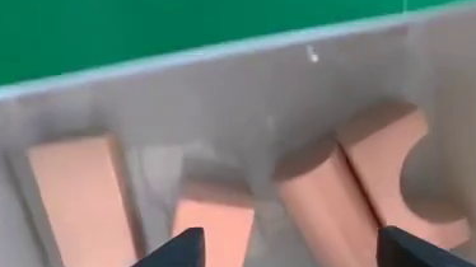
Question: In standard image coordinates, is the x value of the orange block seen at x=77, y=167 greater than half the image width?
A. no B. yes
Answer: A

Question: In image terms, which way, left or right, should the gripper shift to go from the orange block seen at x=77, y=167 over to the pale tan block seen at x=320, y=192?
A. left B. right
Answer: B

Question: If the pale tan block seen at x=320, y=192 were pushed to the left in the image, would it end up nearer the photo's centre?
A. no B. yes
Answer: B

